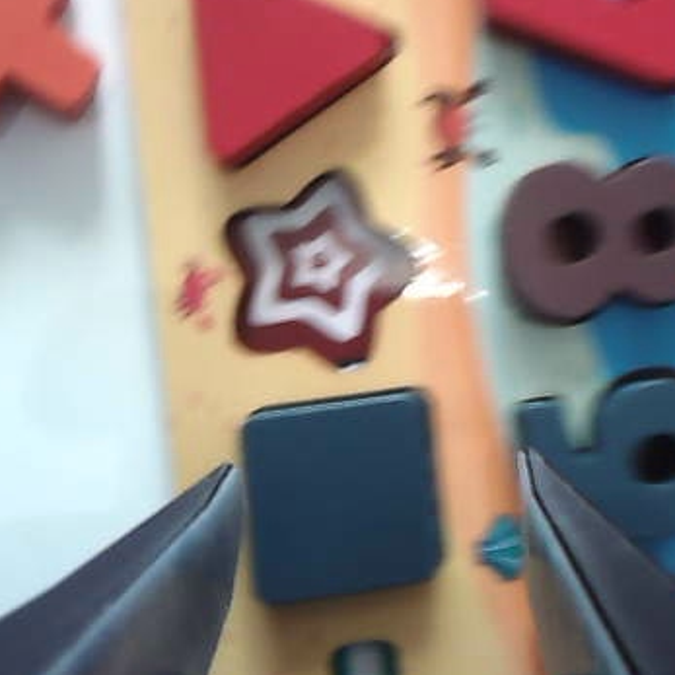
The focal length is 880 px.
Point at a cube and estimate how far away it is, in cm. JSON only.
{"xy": [343, 493], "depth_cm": 14.4}
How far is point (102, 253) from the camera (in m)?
0.162
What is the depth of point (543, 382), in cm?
16.3
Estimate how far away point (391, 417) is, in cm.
14.5
